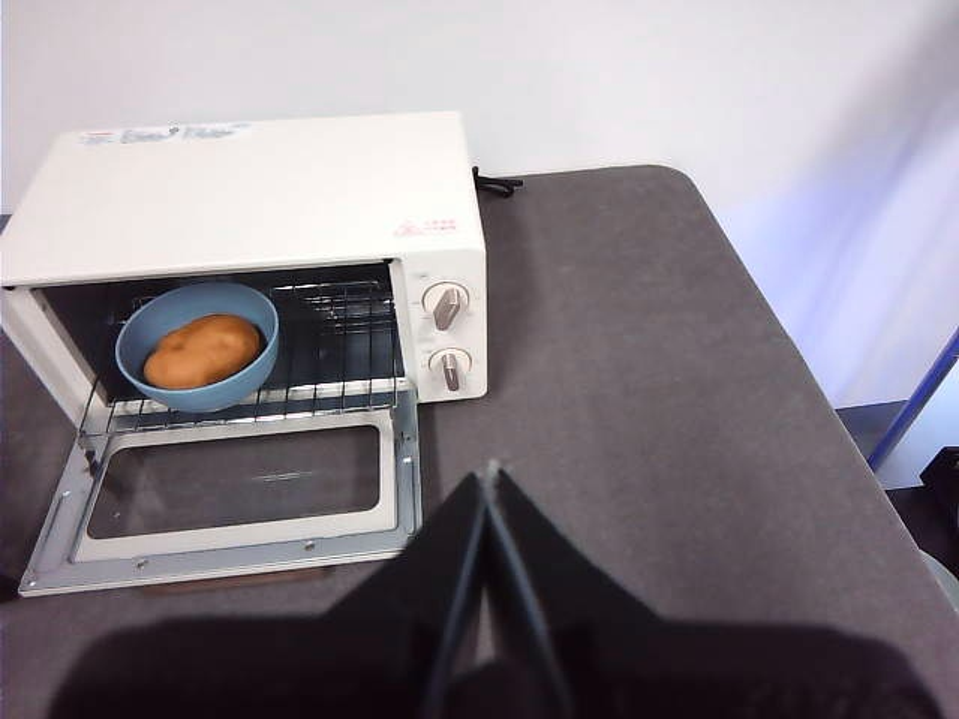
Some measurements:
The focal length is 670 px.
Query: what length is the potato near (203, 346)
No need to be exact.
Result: 9 centimetres.
